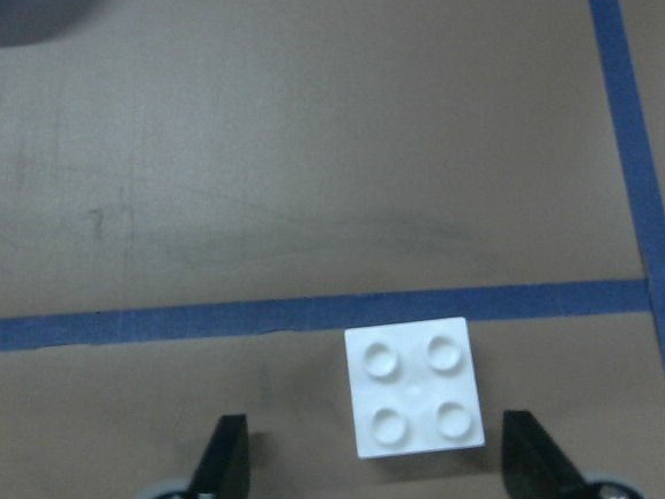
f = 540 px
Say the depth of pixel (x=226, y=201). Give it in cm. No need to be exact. 17 cm.
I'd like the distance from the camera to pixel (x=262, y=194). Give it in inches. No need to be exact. 7 in.
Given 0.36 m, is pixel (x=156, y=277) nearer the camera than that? Yes.
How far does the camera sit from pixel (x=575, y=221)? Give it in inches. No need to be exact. 6 in.
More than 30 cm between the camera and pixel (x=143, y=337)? No.
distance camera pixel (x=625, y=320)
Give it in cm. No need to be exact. 16 cm.
